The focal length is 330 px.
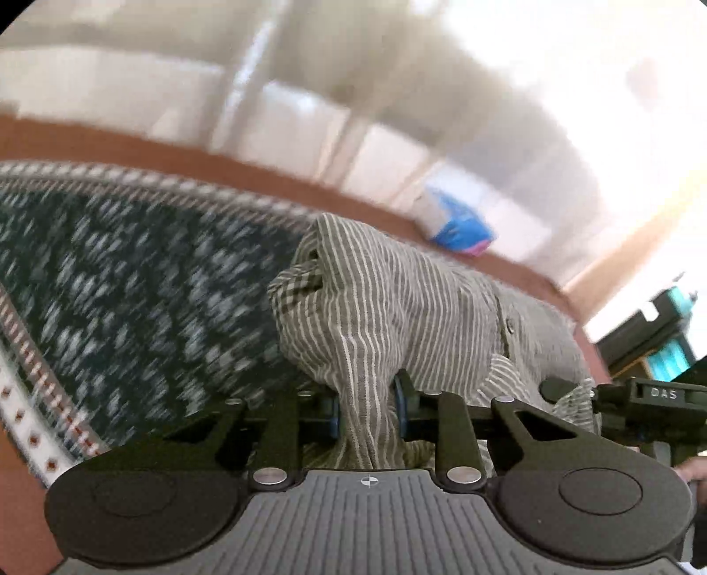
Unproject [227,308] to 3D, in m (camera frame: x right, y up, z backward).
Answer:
(-0.106, -0.006, -0.237)

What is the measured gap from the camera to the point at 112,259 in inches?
7.83

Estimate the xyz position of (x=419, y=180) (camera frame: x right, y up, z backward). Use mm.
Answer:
(84, 191, -500)

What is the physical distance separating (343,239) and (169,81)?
0.346 meters

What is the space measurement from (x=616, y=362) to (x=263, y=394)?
178.7cm

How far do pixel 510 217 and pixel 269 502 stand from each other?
655 mm

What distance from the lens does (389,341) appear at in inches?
4.80

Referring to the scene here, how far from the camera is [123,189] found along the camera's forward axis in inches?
9.37

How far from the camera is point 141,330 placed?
0.613 feet

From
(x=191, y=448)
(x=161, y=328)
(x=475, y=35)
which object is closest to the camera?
(x=191, y=448)

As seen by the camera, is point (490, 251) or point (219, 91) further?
point (490, 251)

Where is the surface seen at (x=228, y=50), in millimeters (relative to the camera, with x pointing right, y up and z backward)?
(-154, 278, -267)

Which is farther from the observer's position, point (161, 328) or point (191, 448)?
point (161, 328)

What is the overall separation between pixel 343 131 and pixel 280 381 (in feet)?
1.093

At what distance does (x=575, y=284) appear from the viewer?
79.8 cm

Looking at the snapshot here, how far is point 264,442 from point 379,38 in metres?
0.411

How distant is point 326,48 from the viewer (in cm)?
29.9

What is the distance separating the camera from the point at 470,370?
15.6 centimetres

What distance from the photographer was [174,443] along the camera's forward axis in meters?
0.065

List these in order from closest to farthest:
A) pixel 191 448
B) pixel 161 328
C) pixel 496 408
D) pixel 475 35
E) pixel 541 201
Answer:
pixel 191 448, pixel 496 408, pixel 161 328, pixel 475 35, pixel 541 201

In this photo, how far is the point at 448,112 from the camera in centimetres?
40.4

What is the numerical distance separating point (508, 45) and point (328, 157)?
0.994 feet
